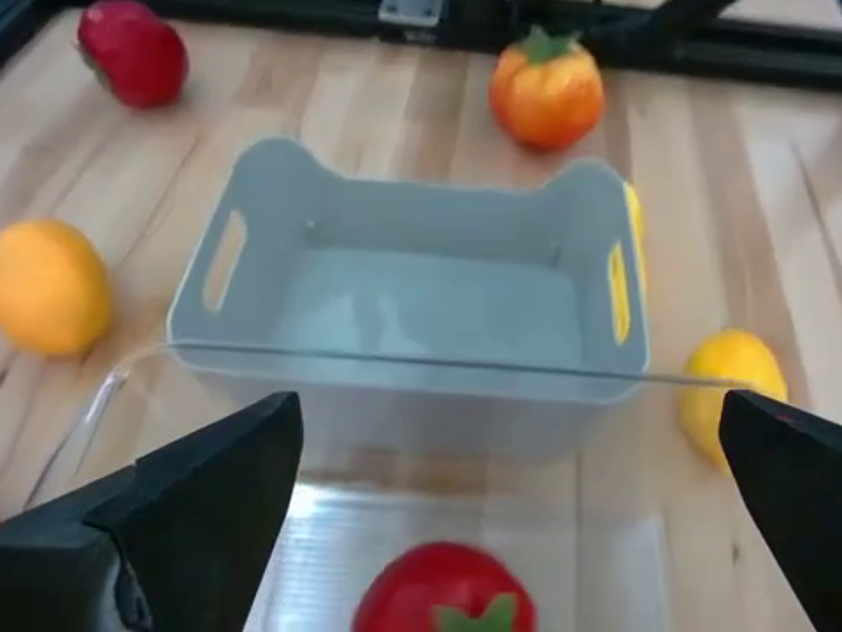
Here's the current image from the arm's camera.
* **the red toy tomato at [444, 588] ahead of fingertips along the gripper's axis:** 0.057 metres
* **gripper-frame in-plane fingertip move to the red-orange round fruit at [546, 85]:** Right 0.046 metres and up 0.075 metres
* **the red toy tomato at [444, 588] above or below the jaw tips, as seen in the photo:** Below
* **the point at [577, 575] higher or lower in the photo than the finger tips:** Lower
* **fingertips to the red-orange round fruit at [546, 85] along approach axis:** 0.309 metres
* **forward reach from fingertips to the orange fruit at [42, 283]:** 0.164 metres
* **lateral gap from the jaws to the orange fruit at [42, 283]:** Left 0.212 metres
